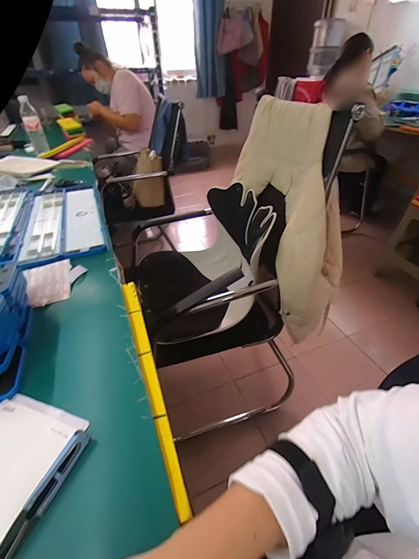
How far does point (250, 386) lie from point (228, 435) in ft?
0.73

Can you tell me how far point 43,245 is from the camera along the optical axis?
1.976 feet

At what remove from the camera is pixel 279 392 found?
1.07 meters

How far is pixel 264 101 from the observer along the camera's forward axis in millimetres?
829

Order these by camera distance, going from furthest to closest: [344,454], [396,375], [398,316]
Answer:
[398,316]
[396,375]
[344,454]

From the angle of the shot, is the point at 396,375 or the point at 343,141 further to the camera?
the point at 343,141

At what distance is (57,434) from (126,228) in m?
2.23

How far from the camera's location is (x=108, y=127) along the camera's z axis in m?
2.21

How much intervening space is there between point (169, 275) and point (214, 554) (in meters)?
0.90

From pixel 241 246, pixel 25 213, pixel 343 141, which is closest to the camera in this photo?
pixel 343 141

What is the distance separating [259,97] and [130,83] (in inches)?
60.50

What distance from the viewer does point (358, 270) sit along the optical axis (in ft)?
5.78

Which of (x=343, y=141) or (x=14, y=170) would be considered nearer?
(x=343, y=141)

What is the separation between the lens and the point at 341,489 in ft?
0.78

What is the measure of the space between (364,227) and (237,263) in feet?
6.19

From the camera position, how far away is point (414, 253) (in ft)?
6.34

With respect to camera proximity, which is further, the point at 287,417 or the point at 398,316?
the point at 398,316

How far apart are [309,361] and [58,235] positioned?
1.11 meters

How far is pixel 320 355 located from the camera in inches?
50.19

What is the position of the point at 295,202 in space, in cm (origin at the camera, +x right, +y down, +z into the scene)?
(22.0, -19.9, 71.7)

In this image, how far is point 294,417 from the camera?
104.8cm

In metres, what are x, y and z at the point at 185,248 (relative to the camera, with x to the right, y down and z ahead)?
(-0.213, -0.276, 2.463)

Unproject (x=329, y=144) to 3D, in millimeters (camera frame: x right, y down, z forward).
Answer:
(259, -293, 604)
